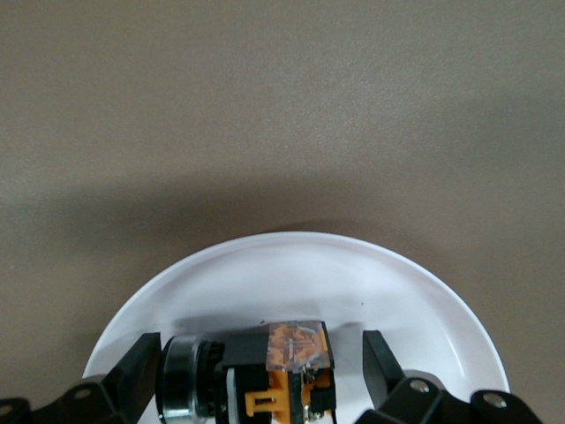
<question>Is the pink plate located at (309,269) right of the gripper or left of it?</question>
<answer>right</answer>
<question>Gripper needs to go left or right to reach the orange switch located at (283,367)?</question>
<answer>right</answer>
